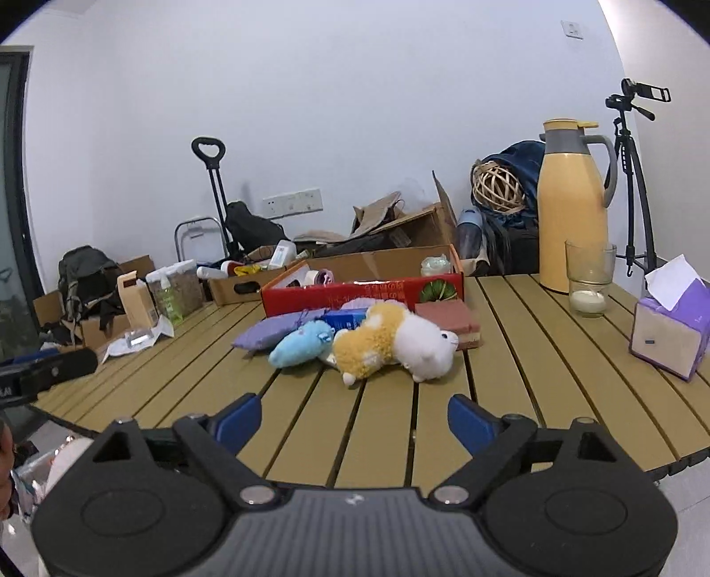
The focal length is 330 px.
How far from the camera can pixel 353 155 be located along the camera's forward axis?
3.727 ft

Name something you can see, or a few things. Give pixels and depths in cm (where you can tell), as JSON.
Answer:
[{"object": "purple tissue box", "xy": [670, 330]}, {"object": "yellow-and-white plush", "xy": [390, 341], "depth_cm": 35.6}, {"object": "glass", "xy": [588, 278]}, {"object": "yellow thermos", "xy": [572, 200], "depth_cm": 43.0}, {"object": "blue carton", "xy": [343, 318], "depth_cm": 42.9}, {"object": "red box", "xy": [364, 288], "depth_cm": 49.2}]

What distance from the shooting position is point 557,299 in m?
0.483

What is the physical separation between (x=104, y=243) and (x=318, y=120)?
55.74 inches

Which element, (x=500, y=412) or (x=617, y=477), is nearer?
(x=617, y=477)

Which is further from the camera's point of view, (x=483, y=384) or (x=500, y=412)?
(x=483, y=384)

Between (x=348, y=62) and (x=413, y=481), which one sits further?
(x=348, y=62)

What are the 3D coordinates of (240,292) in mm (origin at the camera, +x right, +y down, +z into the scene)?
(-277, -69, 750)

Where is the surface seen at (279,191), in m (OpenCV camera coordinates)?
(-0.314, -0.526, 1.244)

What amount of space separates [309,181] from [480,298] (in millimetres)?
927

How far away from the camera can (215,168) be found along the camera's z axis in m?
1.016

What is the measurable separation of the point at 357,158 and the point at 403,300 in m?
0.878

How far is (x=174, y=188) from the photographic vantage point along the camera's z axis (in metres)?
1.302

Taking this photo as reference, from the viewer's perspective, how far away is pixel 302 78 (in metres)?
1.034

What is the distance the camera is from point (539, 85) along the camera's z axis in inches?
34.16

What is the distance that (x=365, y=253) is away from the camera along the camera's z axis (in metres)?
0.701

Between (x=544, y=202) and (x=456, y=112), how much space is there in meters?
0.758

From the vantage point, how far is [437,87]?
3.175 feet
